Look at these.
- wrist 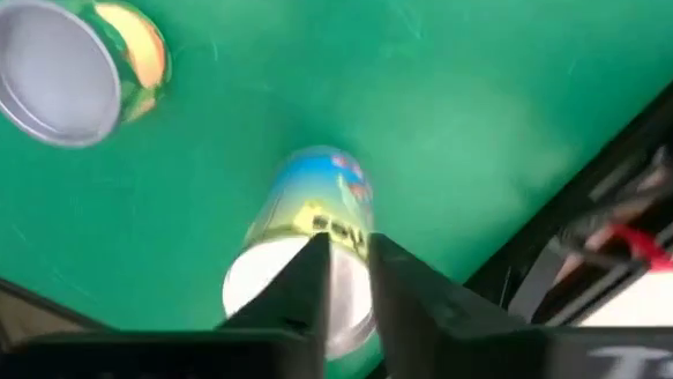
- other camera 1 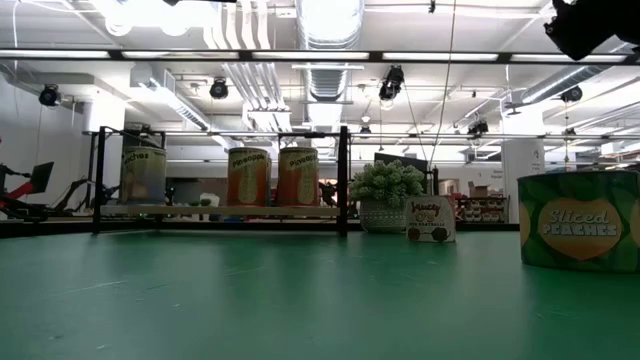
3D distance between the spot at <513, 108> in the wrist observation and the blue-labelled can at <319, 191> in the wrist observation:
13.1 centimeters
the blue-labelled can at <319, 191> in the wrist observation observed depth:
20.3 centimeters
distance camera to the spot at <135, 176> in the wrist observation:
28.5 centimeters
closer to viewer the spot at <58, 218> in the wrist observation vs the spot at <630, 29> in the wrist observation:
the spot at <630, 29> in the wrist observation
